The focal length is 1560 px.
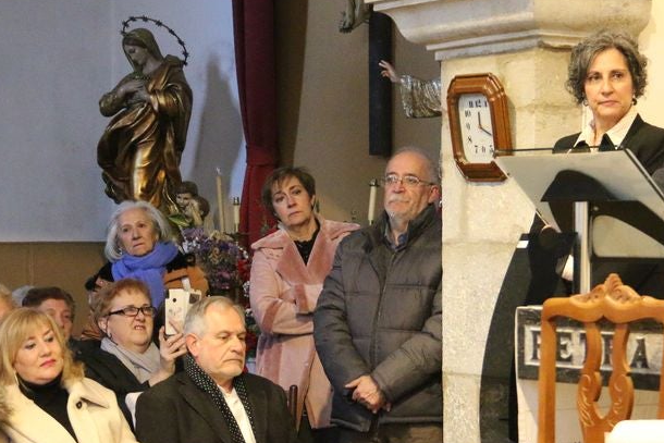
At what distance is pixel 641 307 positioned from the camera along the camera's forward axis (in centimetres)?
278

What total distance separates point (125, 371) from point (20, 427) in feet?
2.65

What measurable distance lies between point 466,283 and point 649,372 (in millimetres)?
1753

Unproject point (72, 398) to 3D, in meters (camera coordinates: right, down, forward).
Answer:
(-0.75, 0.51, 4.47)

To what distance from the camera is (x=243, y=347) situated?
452cm

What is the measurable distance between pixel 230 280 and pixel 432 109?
1199 millimetres

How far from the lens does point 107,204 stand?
10.00 m

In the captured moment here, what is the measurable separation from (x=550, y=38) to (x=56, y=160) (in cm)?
594

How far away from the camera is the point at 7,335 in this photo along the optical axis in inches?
176

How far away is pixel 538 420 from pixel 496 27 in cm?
177

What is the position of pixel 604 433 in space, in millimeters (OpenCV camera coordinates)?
(488, 380, 2785)

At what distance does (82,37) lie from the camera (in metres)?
9.94

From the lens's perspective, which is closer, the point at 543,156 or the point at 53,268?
the point at 543,156

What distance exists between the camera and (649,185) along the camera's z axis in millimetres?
2740

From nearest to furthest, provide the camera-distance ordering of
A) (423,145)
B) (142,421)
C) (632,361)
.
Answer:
(632,361), (142,421), (423,145)

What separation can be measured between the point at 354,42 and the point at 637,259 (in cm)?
501

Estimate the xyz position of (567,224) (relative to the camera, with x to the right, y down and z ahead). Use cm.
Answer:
(48, 1, 322)

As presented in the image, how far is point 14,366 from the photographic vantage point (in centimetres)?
446

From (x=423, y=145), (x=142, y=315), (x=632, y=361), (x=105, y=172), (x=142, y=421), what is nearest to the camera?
(x=632, y=361)

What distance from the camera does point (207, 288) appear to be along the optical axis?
252 inches

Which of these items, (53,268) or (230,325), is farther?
(53,268)

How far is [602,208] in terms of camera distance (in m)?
2.99
